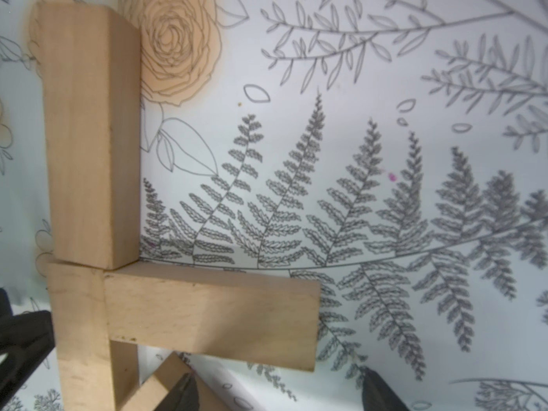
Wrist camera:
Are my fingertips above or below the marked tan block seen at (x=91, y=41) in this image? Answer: below
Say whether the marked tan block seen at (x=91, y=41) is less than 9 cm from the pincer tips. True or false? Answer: false
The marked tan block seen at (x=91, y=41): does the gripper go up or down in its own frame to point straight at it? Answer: up
